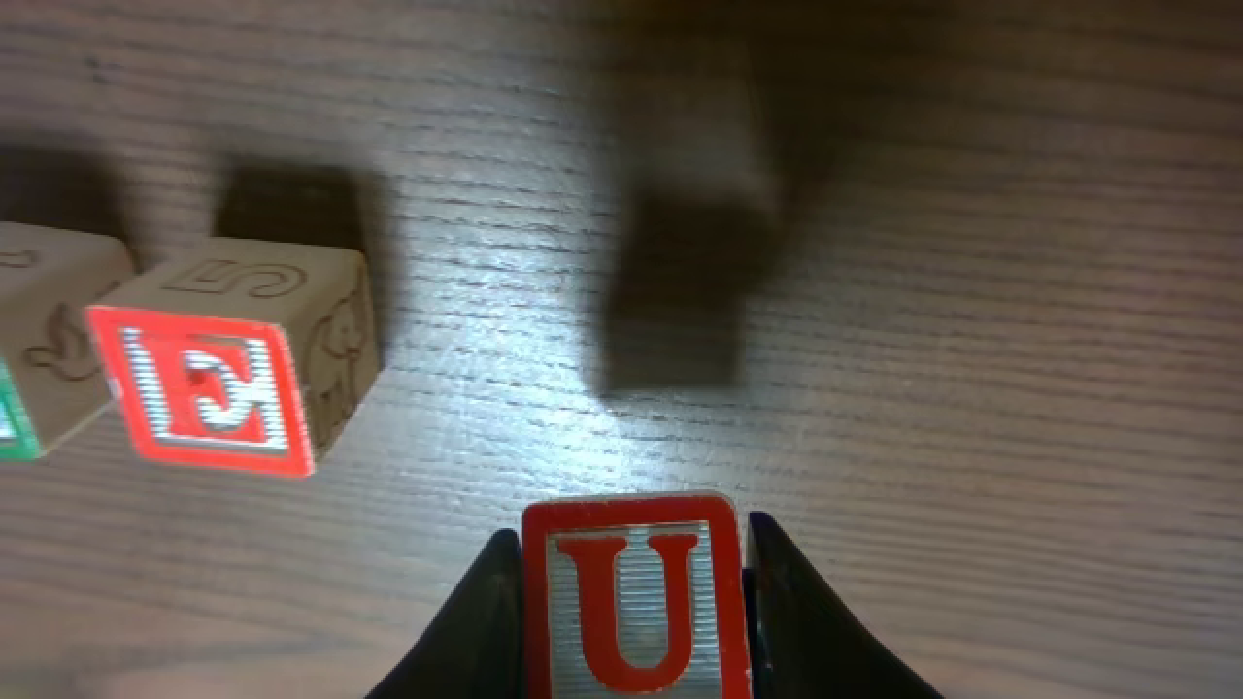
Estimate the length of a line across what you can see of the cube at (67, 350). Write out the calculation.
Real size ≈ 3.7 cm
Edge pixels: (67, 232), (67, 435)
Size in the image = 435 - 232 = 203 px
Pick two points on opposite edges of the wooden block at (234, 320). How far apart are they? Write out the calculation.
Real size ≈ 4.0 cm
Edge pixels: (223, 467), (240, 242)
Size in the image = √((240 - 223)² + (467 - 242)²) = 226 px
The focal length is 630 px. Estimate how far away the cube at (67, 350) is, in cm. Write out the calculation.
Depth = focal length × real size / size in the image = 630 × 3.7 / 203 = 11.5 cm
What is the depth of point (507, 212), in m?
0.112
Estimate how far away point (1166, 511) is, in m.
0.137
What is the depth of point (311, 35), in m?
0.099
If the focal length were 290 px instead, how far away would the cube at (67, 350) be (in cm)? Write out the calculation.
Depth = focal length × real size / size in the image = 290 × 3.7 / 203 = 5.3 cm
